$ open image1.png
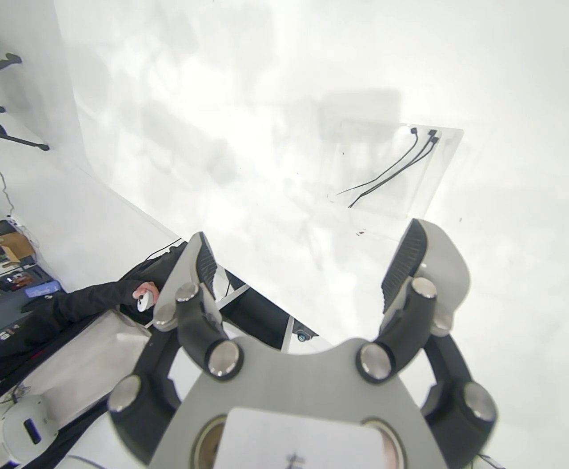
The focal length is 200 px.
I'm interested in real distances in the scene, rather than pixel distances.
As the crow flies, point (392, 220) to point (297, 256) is 13.2 cm.
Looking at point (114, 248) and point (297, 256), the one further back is point (114, 248).
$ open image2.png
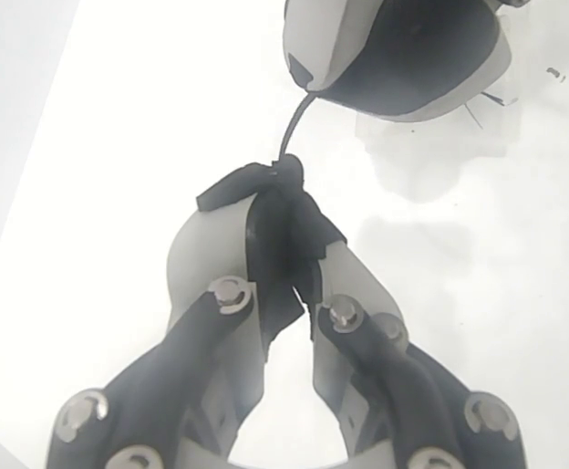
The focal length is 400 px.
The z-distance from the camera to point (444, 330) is 27.8 cm.
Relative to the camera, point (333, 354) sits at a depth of 9.0 cm.
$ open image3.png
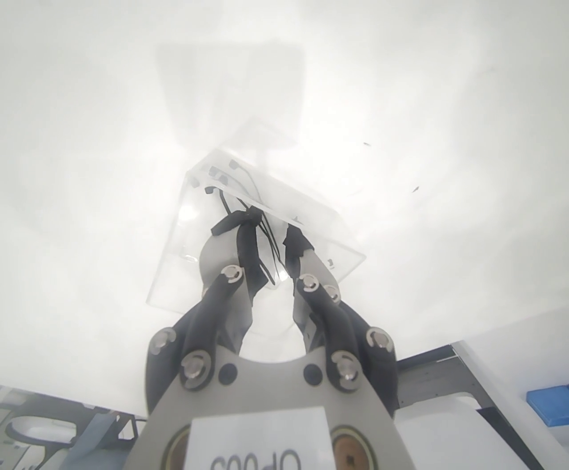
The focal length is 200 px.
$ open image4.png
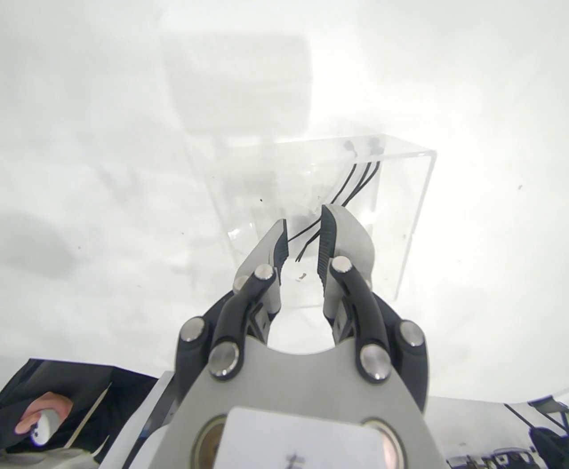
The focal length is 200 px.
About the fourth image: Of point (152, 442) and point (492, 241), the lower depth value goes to point (492, 241).
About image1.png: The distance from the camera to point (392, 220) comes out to 20.8 cm.
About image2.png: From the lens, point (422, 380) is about 7.9 cm away.
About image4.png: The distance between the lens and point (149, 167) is 11.8 cm.
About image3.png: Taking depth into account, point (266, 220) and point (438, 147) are 11.0 cm apart.
